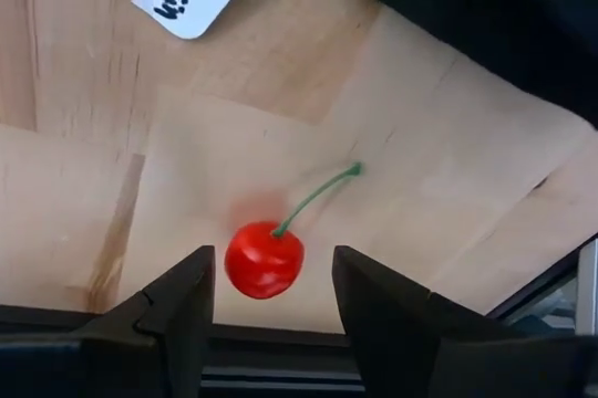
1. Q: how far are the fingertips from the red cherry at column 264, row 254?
0.006 meters
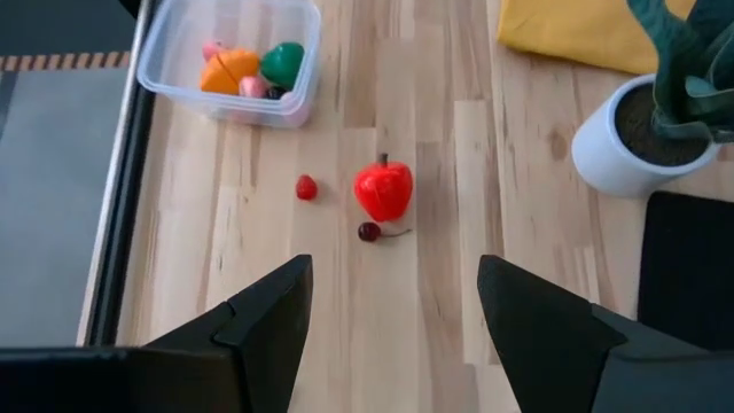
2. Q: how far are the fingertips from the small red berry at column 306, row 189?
0.296 meters
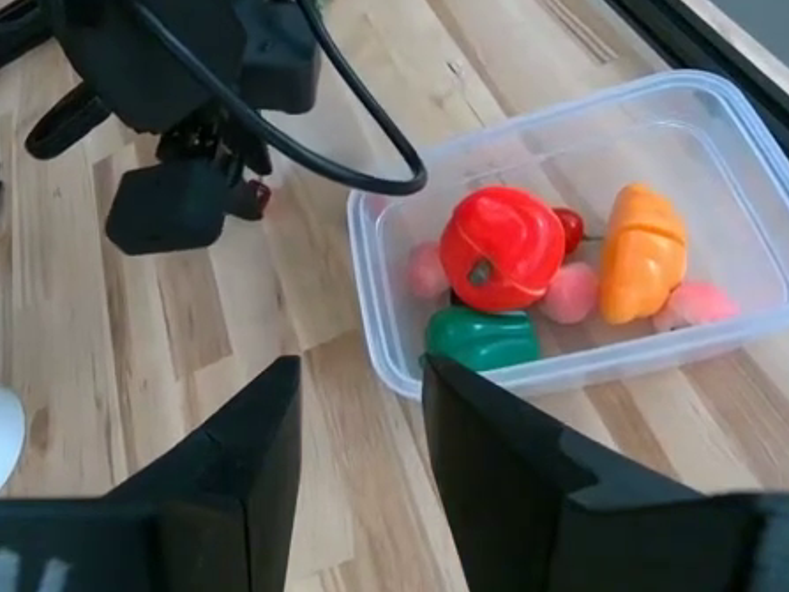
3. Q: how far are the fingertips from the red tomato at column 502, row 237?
0.175 meters
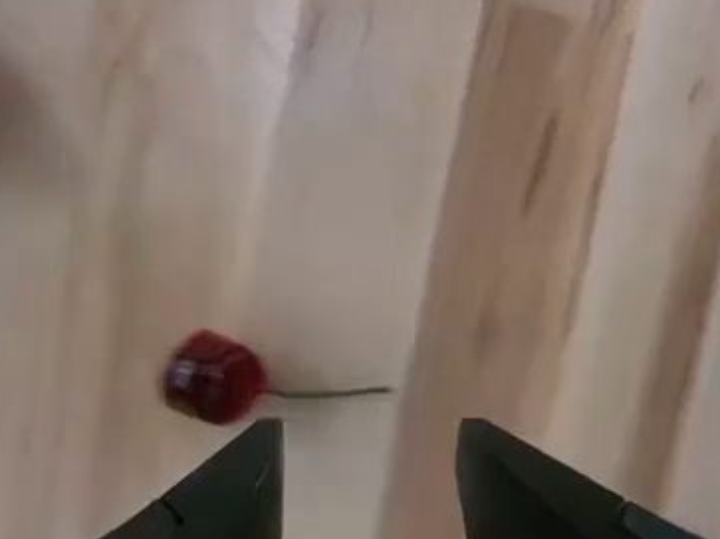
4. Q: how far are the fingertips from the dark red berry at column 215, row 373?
0.042 meters
